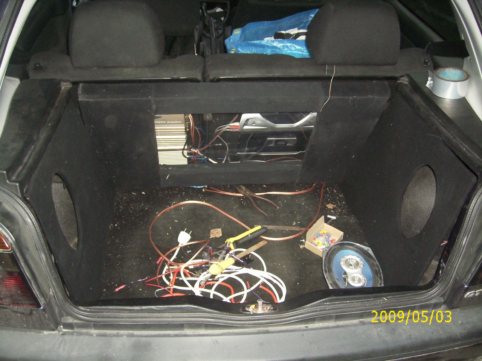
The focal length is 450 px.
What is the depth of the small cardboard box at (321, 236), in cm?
144.9
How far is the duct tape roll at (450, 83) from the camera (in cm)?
121.3
